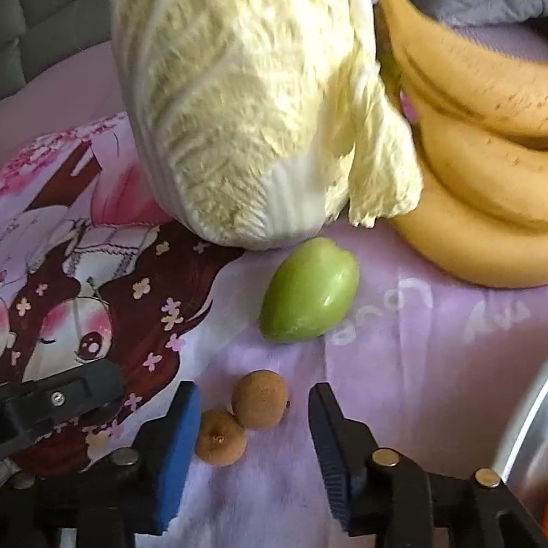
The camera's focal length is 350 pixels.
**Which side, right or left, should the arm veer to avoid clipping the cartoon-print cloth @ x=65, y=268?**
right

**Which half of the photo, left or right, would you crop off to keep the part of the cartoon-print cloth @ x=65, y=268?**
right

